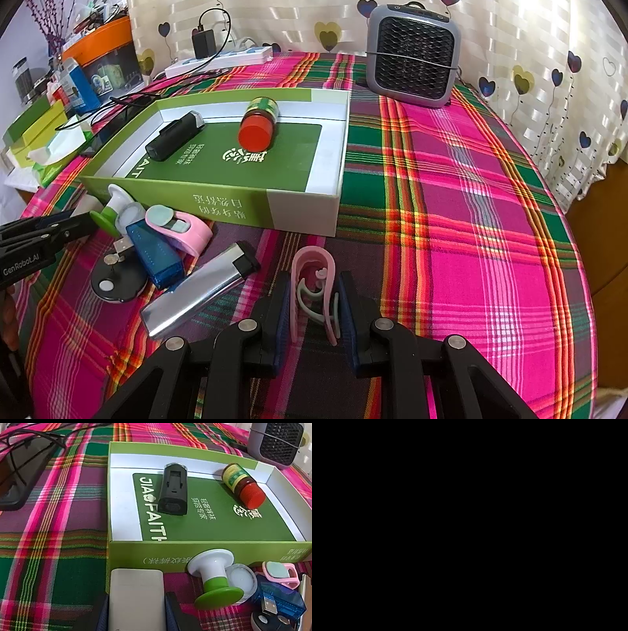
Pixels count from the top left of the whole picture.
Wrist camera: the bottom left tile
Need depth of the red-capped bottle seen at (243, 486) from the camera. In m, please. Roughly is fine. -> 0.19 metres
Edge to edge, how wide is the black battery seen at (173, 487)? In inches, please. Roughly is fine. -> 1 inch
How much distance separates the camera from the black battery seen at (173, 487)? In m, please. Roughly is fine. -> 0.18 metres
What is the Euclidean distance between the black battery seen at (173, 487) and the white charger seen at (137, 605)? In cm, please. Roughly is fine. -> 11 centimetres
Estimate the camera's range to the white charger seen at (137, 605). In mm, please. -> 109 millimetres
